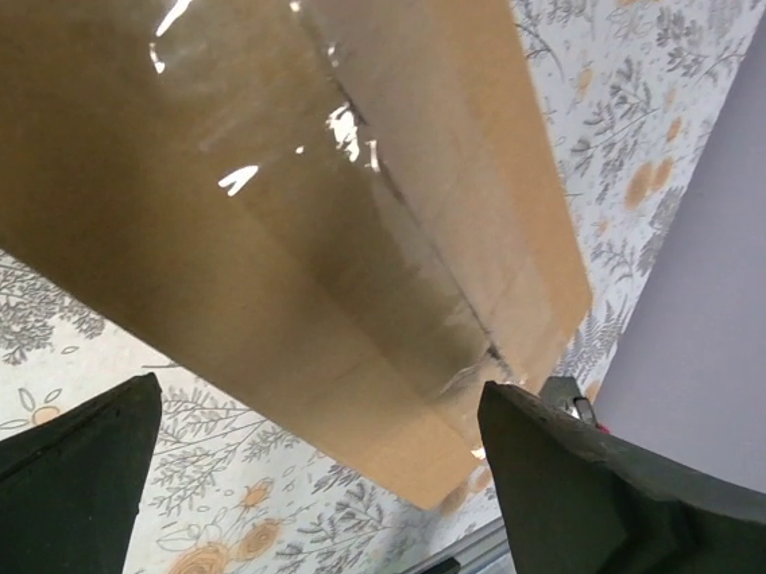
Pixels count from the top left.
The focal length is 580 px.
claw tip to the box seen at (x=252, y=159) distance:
7.8cm
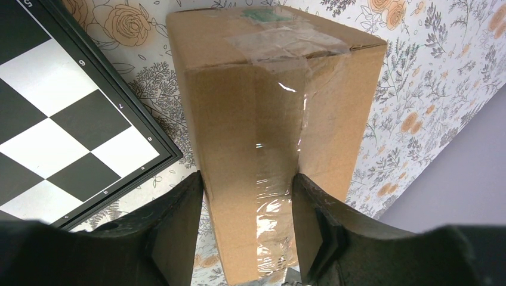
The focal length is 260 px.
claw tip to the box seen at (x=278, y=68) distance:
7.0cm
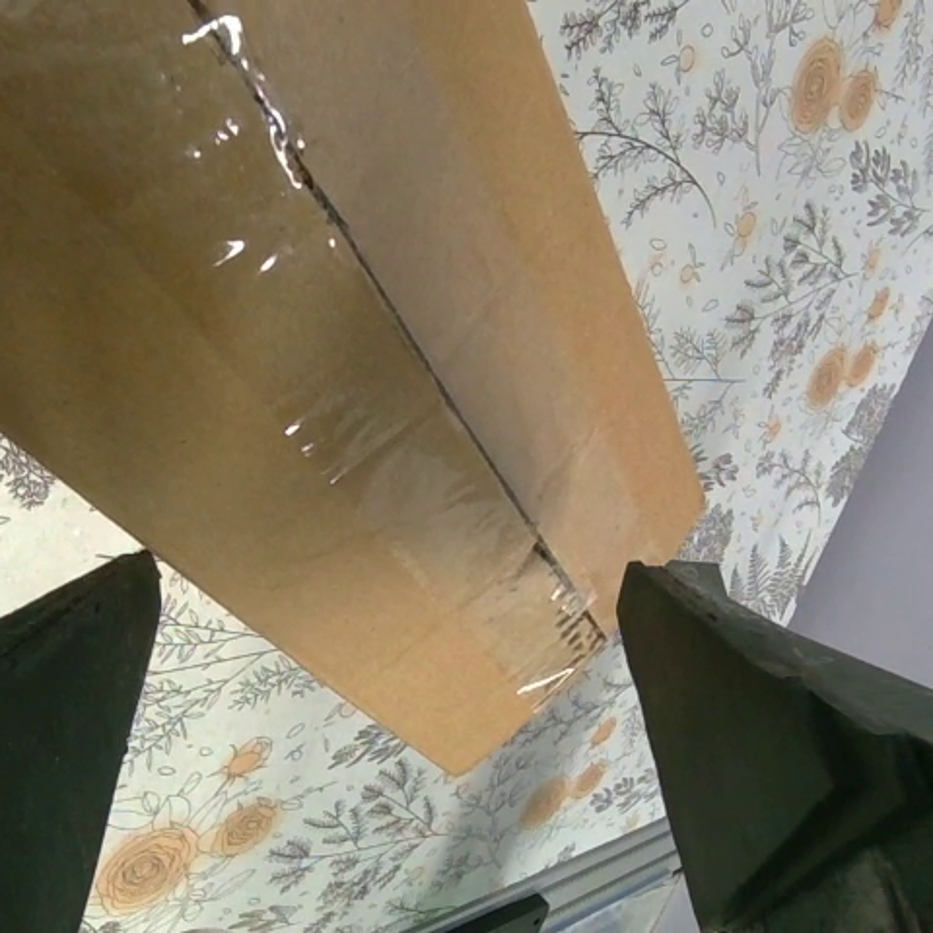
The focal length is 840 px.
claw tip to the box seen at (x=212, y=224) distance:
7.2cm
